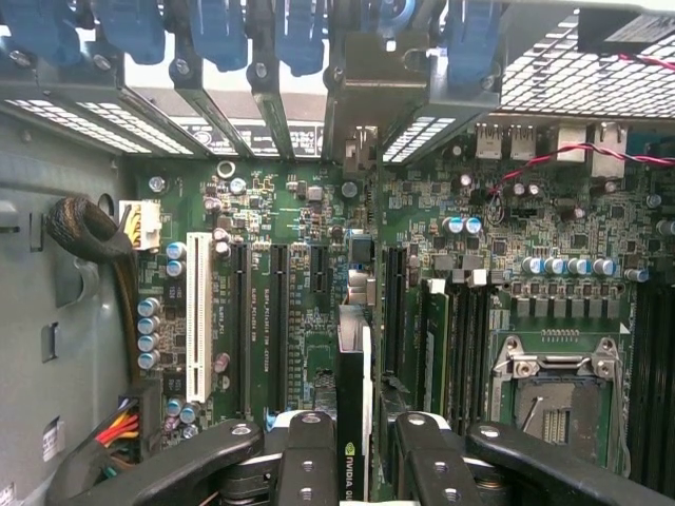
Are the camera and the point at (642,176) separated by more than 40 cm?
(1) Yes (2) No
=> 2
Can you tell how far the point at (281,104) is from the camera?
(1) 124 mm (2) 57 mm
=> 1
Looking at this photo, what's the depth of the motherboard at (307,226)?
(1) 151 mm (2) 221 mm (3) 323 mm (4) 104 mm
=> 2
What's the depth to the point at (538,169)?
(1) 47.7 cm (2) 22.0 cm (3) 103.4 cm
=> 2
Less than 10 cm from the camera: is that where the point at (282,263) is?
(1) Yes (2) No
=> 2
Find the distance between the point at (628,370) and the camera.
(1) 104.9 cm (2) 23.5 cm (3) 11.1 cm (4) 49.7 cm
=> 2
